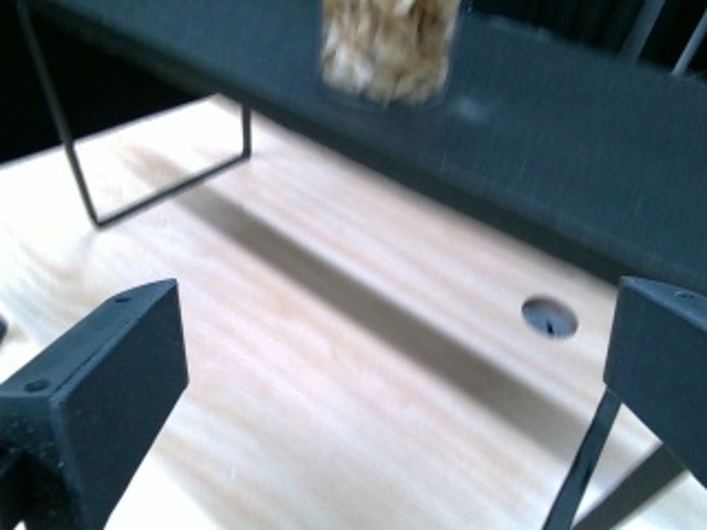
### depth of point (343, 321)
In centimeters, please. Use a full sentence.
Point (343, 321) has a depth from the camera of 42.1 cm.

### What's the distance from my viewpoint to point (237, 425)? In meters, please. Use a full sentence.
The z-distance from the camera to point (237, 425) is 0.340 m.

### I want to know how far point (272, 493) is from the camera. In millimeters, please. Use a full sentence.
The depth of point (272, 493) is 308 mm.

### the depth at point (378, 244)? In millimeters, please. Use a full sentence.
Point (378, 244) sits 503 mm from the camera.

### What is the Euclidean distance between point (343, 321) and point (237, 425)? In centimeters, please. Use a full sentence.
In the real scene, point (343, 321) and point (237, 425) are separated by 12.7 cm, point to point.

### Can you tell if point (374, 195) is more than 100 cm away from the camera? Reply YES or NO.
NO

